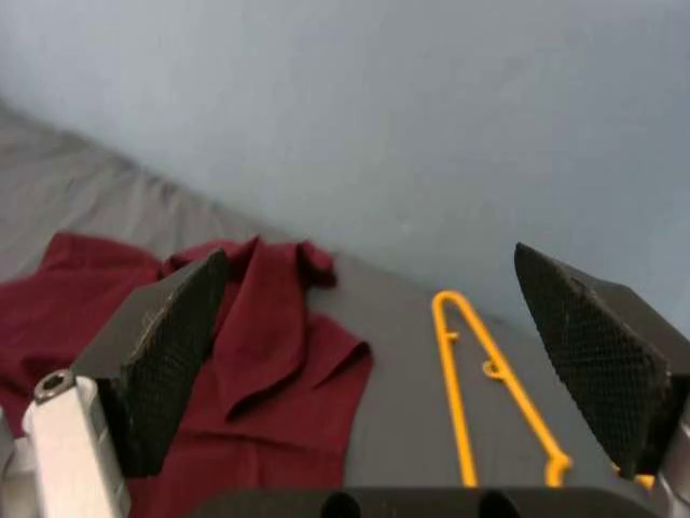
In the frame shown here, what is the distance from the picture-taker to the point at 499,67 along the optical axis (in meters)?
0.35

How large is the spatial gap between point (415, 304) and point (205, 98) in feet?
1.30

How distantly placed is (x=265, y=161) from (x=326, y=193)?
0.11 metres

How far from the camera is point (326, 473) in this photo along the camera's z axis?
0.31 m

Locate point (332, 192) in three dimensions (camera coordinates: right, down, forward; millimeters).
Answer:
(-13, -73, 501)

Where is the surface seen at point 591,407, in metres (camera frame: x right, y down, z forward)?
(0.062, 0.027, 0.086)

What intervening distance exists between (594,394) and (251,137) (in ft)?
1.69

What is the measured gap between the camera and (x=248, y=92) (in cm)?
50.0

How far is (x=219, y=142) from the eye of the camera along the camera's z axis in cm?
56.3

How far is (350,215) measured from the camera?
1.646ft

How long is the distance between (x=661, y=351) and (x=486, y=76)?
1.124 ft

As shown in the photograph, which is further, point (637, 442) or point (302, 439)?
point (302, 439)

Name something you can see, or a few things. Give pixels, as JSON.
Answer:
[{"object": "hanger", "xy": [504, 370]}, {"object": "garment", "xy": [248, 345]}]

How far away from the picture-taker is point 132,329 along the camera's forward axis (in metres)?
0.08

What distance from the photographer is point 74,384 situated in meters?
0.07

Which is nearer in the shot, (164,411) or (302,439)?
(164,411)

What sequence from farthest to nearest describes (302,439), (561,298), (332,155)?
(332,155)
(302,439)
(561,298)

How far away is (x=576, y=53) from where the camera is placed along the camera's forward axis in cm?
32.3
